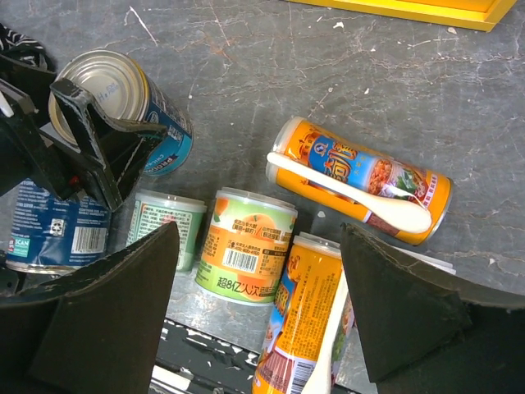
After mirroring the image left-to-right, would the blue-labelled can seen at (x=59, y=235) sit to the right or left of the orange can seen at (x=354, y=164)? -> right
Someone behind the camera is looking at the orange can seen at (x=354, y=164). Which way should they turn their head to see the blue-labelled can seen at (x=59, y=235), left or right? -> left
